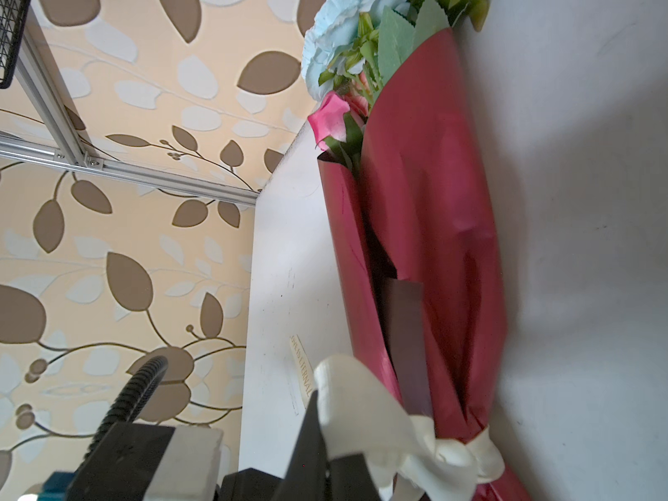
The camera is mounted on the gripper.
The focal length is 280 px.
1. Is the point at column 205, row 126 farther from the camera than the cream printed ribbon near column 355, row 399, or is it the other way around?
point at column 205, row 126
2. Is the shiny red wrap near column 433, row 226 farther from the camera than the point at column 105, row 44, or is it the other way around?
point at column 105, row 44
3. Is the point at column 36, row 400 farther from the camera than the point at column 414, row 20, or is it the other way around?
point at column 36, row 400
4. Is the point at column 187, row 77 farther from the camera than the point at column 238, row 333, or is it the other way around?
point at column 238, row 333
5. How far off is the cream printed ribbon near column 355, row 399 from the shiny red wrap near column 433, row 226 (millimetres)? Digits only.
116
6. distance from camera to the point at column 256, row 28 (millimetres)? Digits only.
376
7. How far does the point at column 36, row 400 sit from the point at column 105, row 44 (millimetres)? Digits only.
648
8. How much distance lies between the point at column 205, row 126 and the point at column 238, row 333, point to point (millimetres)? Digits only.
499
